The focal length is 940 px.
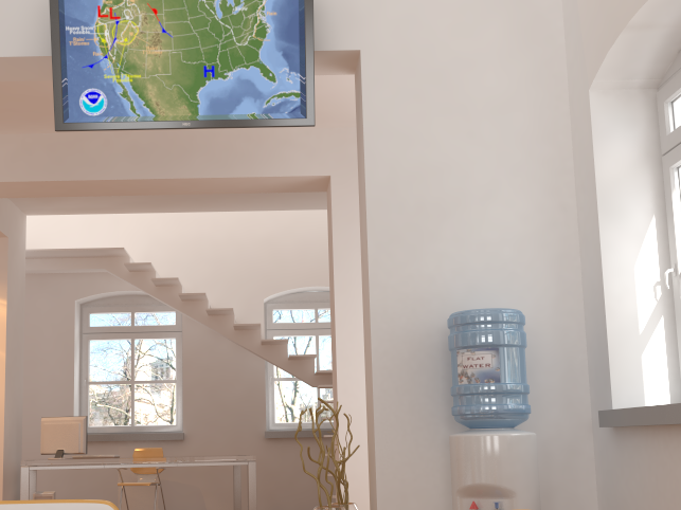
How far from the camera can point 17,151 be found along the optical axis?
24.5ft

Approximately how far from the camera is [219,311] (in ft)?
33.7

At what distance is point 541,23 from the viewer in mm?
5329

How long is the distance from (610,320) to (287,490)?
696 cm

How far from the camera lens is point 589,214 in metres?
4.94

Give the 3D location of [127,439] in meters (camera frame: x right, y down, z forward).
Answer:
(-2.50, 2.17, 10.82)

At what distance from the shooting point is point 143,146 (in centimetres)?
755

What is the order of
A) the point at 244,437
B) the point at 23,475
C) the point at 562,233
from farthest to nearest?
the point at 244,437 → the point at 23,475 → the point at 562,233

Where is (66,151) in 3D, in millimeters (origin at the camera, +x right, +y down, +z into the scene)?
(-2216, -837, 7489)

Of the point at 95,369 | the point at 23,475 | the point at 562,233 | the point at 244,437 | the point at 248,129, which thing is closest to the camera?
the point at 562,233

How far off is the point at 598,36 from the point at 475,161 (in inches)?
34.0

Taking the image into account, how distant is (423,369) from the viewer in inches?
193

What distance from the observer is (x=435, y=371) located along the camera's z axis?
16.1 ft

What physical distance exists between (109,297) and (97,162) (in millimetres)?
4367

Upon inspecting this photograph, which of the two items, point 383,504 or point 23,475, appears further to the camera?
point 23,475

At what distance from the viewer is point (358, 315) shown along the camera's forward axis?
24.3ft

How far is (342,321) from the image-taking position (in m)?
7.39

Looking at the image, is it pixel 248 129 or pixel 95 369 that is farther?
pixel 95 369

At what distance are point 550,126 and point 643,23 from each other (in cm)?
89

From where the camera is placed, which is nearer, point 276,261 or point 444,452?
point 444,452

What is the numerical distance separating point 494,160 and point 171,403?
352 inches

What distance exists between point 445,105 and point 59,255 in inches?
255

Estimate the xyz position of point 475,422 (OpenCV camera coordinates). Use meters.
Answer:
(0.64, 0.80, 4.51)
